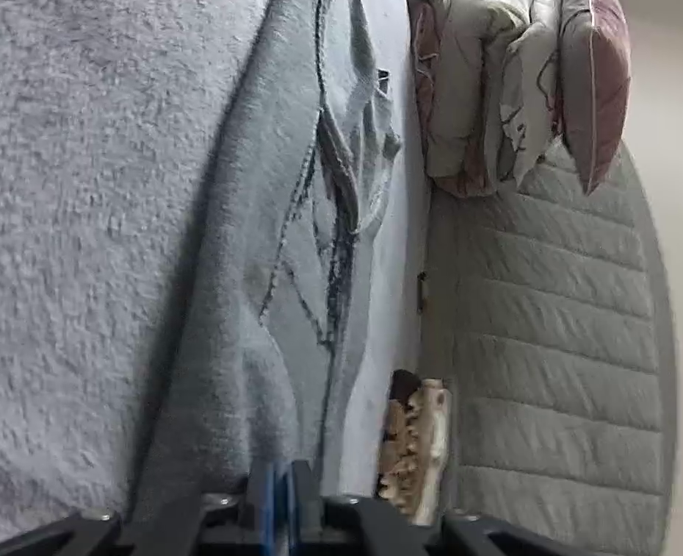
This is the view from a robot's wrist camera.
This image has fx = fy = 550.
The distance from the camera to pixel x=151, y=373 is 15.4 centimetres.
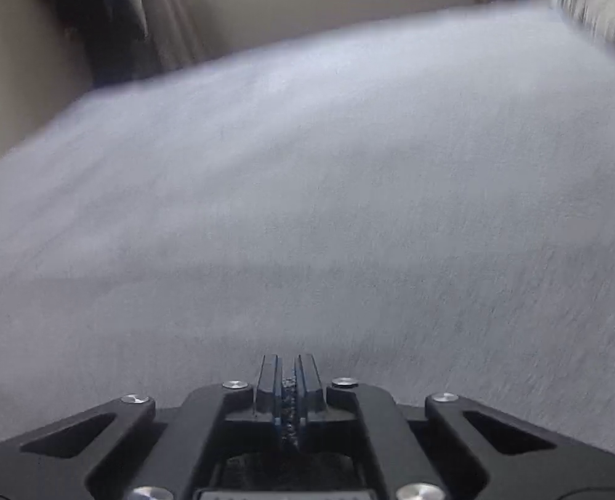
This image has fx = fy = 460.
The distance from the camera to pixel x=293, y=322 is 20.2 centimetres.
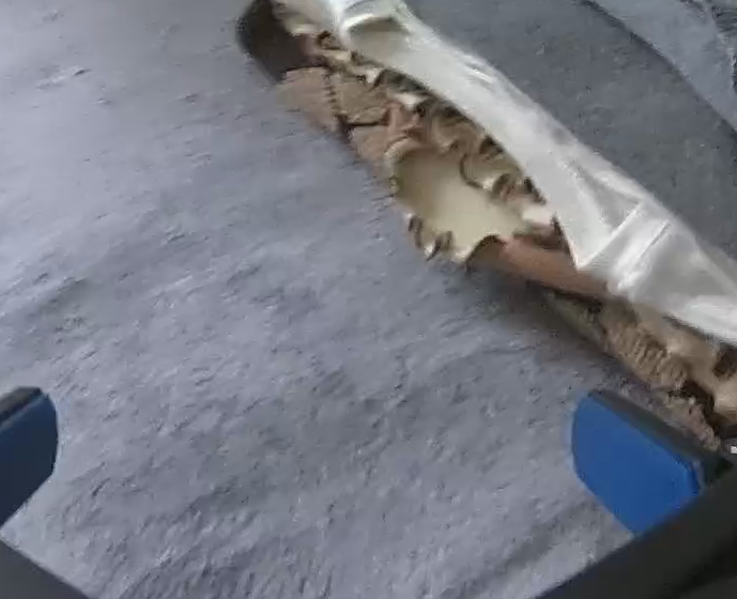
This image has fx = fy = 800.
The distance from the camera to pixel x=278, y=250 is 32.6 centimetres.
